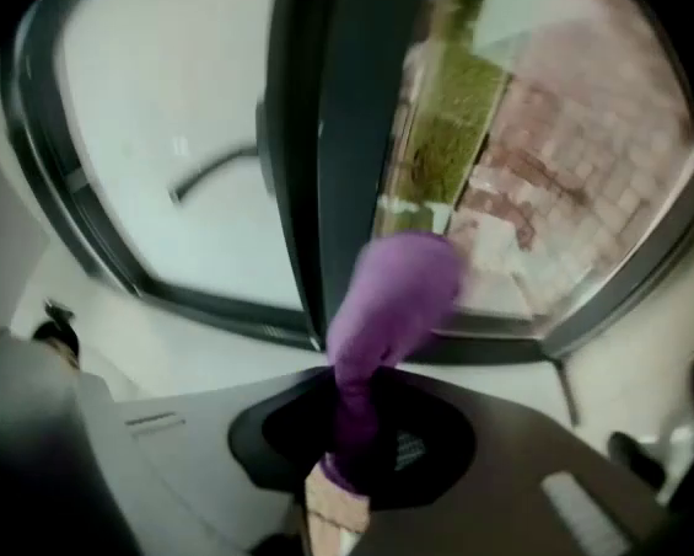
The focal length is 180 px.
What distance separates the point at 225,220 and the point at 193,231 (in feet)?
0.578

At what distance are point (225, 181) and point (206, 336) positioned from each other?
0.493m

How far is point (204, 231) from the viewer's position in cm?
44.7

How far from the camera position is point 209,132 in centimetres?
25.2

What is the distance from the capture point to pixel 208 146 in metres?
0.274

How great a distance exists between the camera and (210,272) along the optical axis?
57.7 centimetres

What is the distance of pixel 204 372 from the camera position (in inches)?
18.37

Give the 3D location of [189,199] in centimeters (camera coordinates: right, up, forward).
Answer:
(-41.2, 20.0, 38.2)

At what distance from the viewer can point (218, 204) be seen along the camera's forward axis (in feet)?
1.216

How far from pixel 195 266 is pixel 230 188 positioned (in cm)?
42.9

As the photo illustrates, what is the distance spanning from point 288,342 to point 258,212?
1.167 feet

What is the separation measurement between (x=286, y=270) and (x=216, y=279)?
1.130ft

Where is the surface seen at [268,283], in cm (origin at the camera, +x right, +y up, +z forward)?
(-22.2, -1.6, 50.4)

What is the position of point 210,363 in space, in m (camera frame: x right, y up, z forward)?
(-0.429, -0.268, 0.484)

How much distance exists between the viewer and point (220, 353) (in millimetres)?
504

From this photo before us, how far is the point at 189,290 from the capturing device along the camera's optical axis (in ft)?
1.864

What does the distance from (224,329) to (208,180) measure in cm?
44.9

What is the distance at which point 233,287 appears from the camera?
1.920 ft
